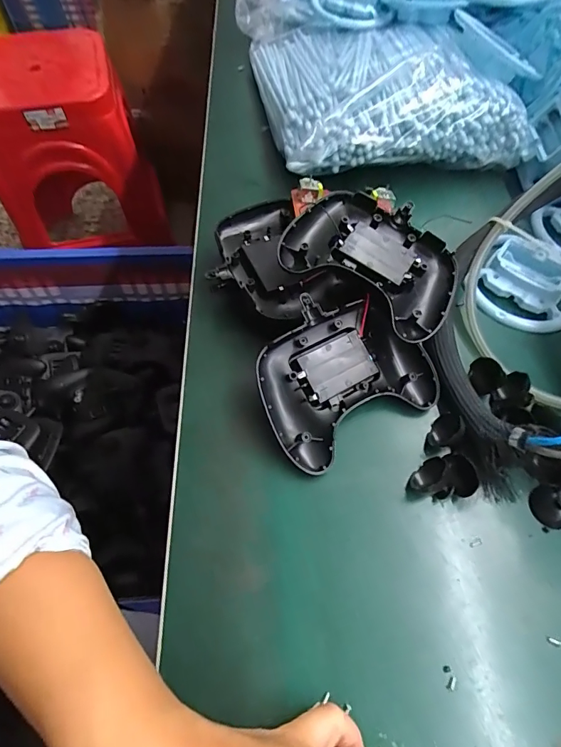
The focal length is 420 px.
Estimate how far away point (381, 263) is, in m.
0.294
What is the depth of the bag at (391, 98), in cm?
44.5
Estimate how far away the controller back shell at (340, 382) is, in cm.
29.7
